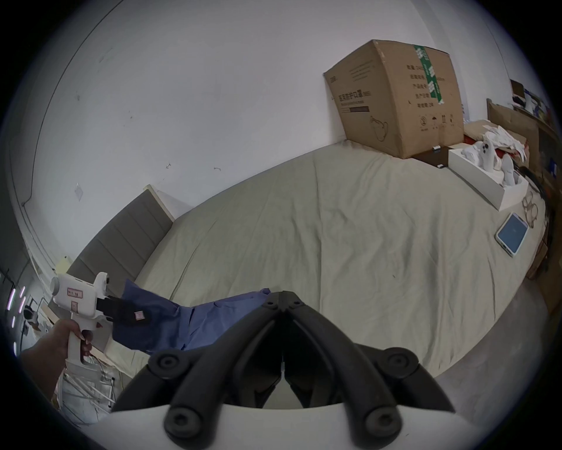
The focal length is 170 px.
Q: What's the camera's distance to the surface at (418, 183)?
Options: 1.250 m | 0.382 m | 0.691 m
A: 0.382 m
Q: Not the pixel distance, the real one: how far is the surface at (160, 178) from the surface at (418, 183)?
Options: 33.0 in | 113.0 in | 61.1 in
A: 61.1 in
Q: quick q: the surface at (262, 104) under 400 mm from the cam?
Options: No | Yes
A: No
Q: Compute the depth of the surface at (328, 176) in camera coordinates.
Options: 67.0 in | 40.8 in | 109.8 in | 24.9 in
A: 24.9 in
